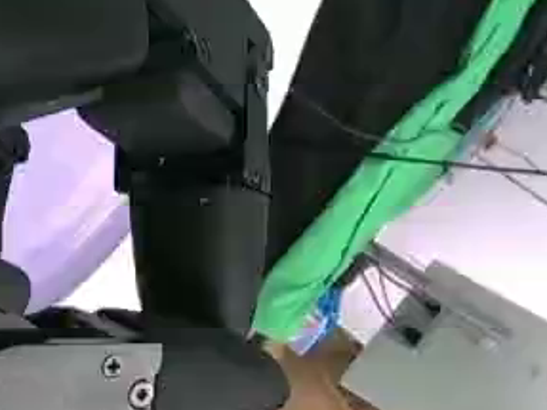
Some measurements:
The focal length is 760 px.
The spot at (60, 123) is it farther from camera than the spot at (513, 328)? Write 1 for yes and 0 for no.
0
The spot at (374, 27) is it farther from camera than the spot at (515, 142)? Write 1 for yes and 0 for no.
0
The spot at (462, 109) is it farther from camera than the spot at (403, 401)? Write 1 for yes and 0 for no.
0
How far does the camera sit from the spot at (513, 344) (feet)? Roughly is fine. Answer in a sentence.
Seen from the camera, the spot at (513, 344) lies at a depth of 5 feet.
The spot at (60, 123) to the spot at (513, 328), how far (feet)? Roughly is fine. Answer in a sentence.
The real-world distance between the spot at (60, 123) and the spot at (513, 328) is approximately 5 feet.
